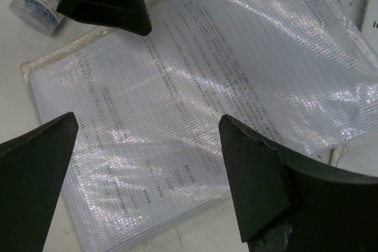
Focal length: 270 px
**Question:** How far in front of the end effector tip, along its axis, is the pouch near (214,73)?
**Answer:** ~11.1 centimeters

**Question:** lateral offset of the pouch near (214,73) from the gripper fingers?
**Answer:** Right 6.3 centimeters

